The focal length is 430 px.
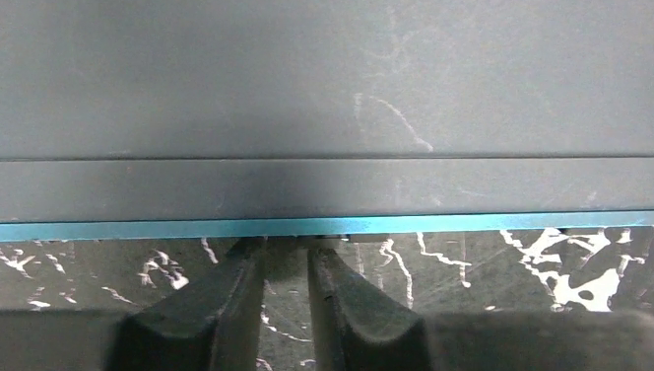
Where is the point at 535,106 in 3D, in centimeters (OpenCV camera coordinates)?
(5.0, -1.9, 10.6)

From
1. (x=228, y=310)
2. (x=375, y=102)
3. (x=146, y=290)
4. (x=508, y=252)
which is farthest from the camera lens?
(x=508, y=252)

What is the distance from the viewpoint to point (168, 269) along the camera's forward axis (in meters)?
0.15

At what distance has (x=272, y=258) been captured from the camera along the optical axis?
0.16 metres

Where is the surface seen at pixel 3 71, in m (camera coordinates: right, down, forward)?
(-0.067, -0.024, 0.082)

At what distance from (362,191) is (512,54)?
46mm

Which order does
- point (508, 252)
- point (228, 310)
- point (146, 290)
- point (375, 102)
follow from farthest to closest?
point (508, 252) > point (146, 290) > point (375, 102) > point (228, 310)

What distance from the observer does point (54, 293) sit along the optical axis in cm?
14.8

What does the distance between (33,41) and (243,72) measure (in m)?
0.04

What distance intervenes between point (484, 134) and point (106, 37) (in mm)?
88

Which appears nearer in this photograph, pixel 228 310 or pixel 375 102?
pixel 228 310

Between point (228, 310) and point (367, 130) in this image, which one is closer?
point (228, 310)

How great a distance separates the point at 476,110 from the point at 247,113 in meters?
0.05

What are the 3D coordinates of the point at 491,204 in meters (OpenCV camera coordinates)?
(0.042, 0.005, 0.114)

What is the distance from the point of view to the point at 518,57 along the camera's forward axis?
10.1cm

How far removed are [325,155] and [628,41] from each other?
75 millimetres

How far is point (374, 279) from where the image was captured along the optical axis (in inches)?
6.70

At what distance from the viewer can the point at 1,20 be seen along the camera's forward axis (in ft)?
0.26

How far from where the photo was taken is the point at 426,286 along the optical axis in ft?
0.57

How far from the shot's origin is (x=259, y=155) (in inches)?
3.85

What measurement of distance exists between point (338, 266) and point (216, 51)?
59 mm

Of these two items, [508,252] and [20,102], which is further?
[508,252]

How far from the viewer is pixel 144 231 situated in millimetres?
100
